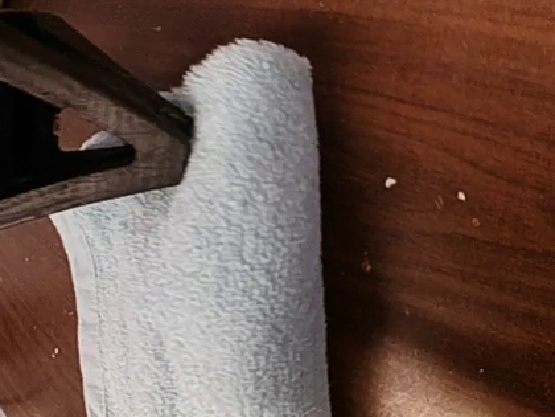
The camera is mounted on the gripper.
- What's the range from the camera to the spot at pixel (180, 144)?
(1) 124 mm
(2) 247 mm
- 1
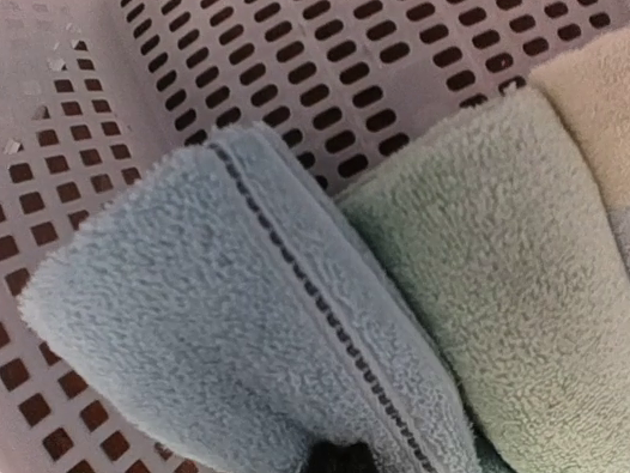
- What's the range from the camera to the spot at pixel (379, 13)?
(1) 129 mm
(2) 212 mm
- 1
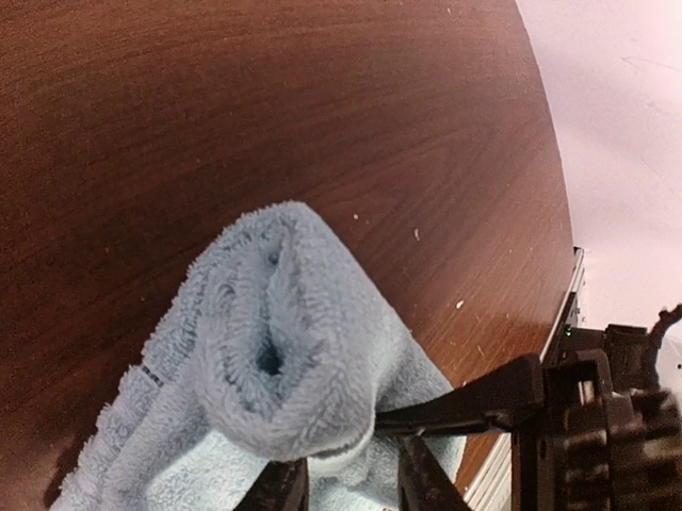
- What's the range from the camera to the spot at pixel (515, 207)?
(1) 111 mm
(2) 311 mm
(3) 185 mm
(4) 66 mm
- 2
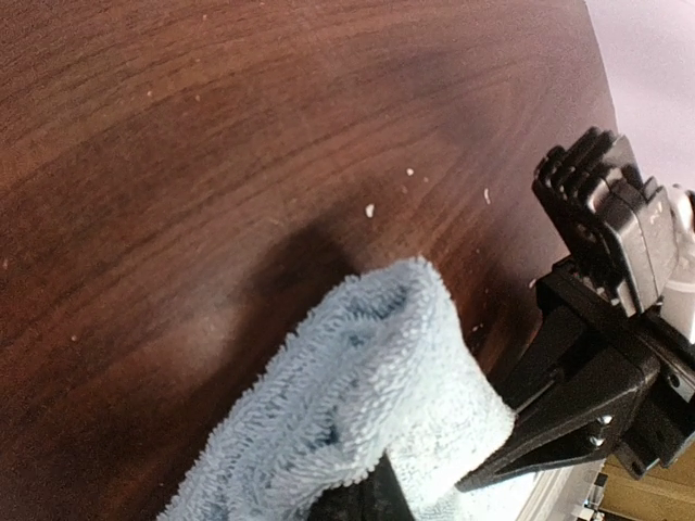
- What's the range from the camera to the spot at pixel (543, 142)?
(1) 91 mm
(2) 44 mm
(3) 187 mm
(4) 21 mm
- 3
